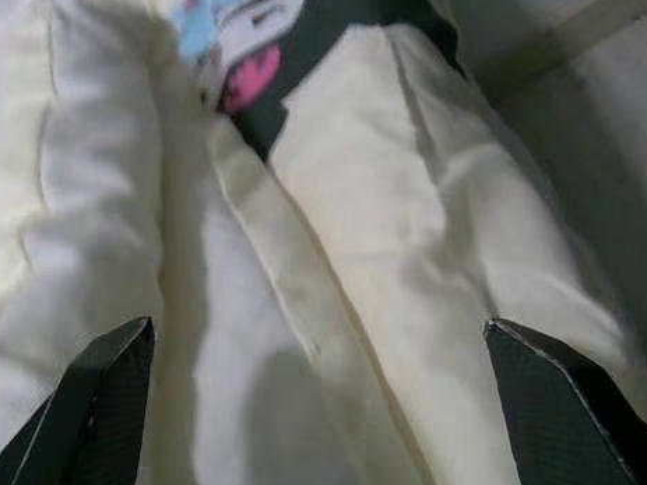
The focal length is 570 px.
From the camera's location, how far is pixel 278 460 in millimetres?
132

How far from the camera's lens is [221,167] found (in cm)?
22.9

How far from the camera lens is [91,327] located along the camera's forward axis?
0.484ft

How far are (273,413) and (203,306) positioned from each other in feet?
0.152

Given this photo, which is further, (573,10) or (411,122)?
(573,10)

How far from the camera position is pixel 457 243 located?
0.157m

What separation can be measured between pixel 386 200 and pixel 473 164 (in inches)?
1.10

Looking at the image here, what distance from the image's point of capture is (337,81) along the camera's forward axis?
0.236 metres

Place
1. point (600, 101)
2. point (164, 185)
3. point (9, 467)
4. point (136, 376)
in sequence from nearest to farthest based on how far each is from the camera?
point (9, 467) < point (136, 376) < point (164, 185) < point (600, 101)

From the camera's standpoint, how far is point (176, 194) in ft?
0.716

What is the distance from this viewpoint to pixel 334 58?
9.78 inches

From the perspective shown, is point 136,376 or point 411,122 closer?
point 136,376

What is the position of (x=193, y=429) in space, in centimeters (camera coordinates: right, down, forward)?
(-3.3, 4.8, 14.2)

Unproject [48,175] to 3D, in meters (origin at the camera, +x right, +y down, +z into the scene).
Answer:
(-0.093, -0.023, 0.184)

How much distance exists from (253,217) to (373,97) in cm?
6.3

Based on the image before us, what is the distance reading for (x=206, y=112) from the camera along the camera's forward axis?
0.282 m

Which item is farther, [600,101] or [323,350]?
[600,101]

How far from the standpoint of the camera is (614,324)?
0.414 feet

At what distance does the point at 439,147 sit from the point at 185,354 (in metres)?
0.101

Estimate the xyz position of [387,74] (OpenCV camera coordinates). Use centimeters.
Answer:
(2.4, -6.3, 21.6)

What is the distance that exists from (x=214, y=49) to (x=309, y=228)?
18.8 centimetres

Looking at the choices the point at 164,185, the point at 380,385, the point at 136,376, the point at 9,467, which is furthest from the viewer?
the point at 164,185

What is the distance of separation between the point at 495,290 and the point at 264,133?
14.8 centimetres
